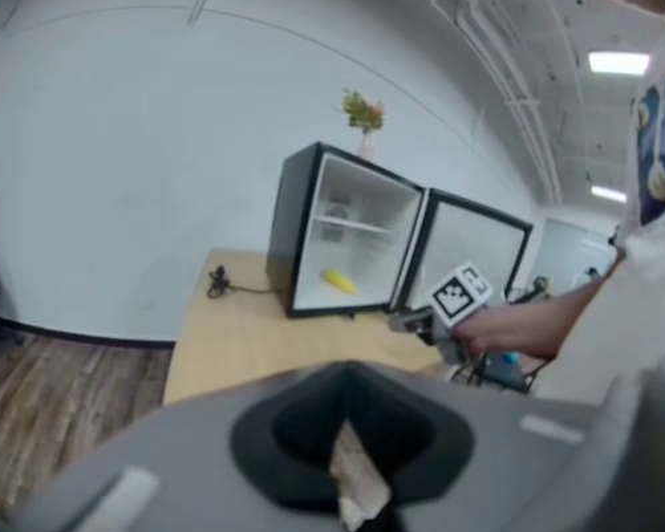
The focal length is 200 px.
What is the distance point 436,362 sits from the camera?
1.666ft

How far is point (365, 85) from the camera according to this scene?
1.073 metres

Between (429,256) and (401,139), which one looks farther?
(401,139)

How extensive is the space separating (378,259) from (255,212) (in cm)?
74.8

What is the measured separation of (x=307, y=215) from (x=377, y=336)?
16.16 inches

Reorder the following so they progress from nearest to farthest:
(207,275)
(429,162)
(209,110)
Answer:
(207,275) < (209,110) < (429,162)

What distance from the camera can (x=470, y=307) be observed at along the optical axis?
0.251 m

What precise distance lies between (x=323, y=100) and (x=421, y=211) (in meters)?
0.982

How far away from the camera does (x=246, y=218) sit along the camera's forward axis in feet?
3.514

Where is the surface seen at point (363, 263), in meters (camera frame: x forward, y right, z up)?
(0.859, 0.133, 0.011)

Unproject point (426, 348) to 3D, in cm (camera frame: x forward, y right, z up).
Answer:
(56.3, 29.3, -26.0)

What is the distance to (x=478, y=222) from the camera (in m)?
0.564

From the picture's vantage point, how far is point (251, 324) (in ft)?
1.680

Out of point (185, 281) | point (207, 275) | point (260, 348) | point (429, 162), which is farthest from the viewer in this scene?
point (429, 162)

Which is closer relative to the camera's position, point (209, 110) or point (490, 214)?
point (490, 214)

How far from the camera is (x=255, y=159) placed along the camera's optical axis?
3.234ft

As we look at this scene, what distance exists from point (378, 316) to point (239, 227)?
2.897ft

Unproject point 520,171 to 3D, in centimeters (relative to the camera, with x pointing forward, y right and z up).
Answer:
(257.9, 343.4, 173.7)

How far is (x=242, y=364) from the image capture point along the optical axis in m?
0.376

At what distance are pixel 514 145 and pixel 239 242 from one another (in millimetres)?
4103

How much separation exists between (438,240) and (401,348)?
0.369 meters

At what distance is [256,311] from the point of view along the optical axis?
57.9 centimetres
